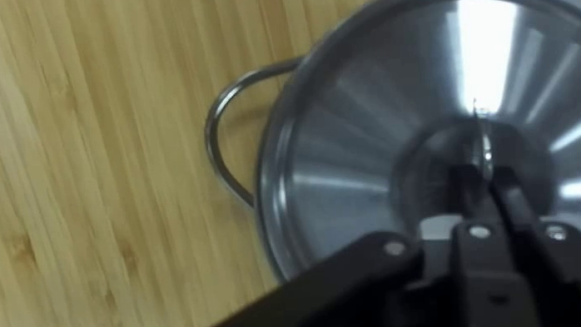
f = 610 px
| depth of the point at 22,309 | 263 mm. |
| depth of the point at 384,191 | 173 mm. |
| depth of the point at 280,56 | 230 mm. |
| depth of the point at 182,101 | 237 mm. |
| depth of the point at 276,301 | 106 mm. |
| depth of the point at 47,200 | 250 mm. |
